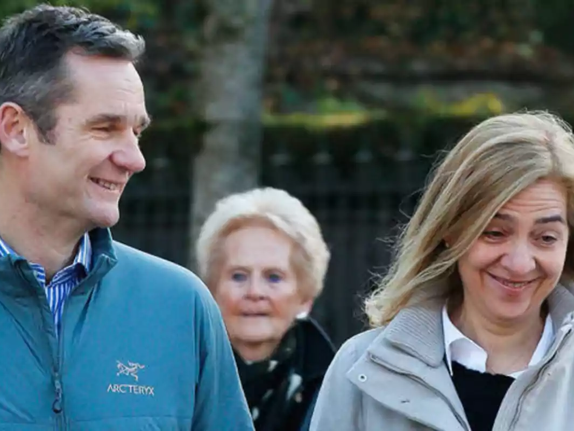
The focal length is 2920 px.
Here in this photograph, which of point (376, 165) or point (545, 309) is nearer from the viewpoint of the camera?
point (545, 309)

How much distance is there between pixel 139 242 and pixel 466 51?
23.9 ft

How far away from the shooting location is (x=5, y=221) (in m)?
6.58

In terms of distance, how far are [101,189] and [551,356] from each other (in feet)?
4.43

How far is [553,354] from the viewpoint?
724 centimetres

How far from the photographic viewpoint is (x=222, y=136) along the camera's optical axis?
18.1 m

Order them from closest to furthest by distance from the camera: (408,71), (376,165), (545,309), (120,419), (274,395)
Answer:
(120,419) < (545,309) < (274,395) < (376,165) < (408,71)

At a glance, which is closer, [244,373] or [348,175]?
[244,373]

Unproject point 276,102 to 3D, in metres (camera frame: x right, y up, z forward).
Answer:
(-0.09, 0.93, 24.11)

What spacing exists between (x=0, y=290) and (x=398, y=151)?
41.3ft

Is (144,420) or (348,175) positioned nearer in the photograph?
(144,420)

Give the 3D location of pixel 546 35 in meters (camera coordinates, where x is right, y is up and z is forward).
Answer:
(2.27, 1.58, 25.59)

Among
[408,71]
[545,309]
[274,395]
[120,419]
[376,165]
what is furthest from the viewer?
[408,71]

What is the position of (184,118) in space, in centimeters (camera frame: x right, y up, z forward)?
(-74, 70, 2113)

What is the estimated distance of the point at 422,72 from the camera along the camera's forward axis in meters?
25.5

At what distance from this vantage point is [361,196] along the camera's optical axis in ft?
59.5

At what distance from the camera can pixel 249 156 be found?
17.8 m

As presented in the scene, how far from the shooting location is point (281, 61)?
24.4m

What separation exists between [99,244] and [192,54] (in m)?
14.7

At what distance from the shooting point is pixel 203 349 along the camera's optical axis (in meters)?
6.81

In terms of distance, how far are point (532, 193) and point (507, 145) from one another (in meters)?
0.17

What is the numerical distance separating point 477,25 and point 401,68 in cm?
83

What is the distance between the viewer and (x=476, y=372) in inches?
292
